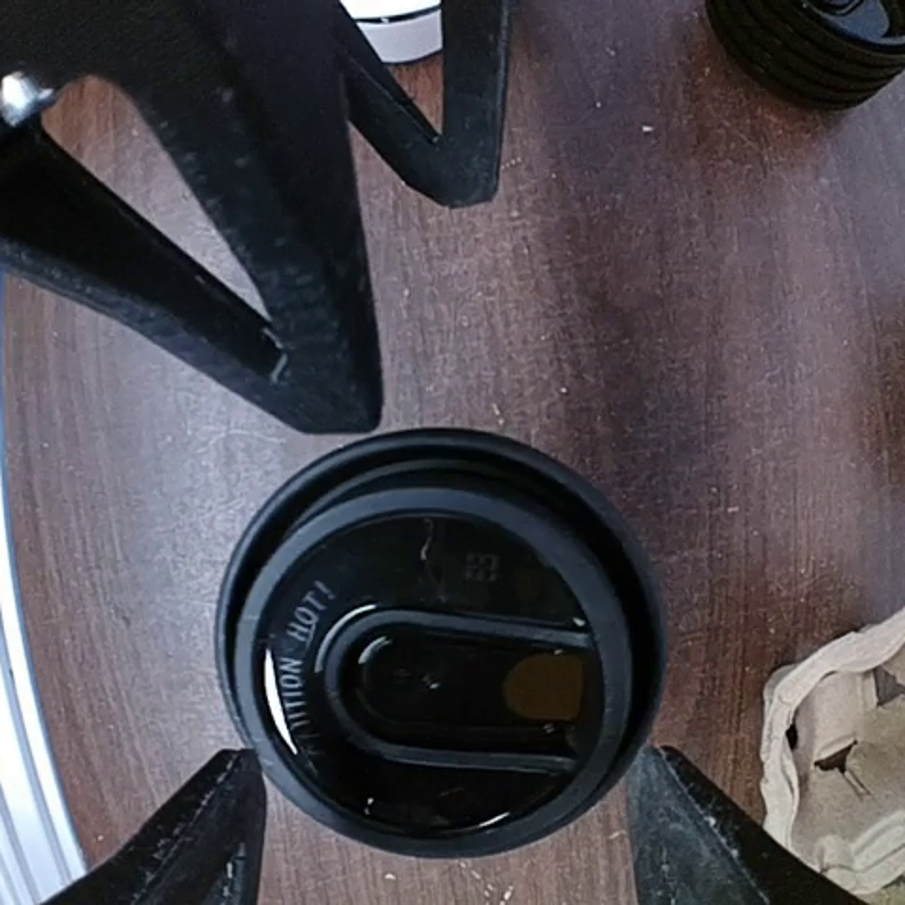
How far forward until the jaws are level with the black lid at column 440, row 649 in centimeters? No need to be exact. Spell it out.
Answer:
Two centimetres.
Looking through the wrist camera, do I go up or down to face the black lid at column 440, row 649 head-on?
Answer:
Up.
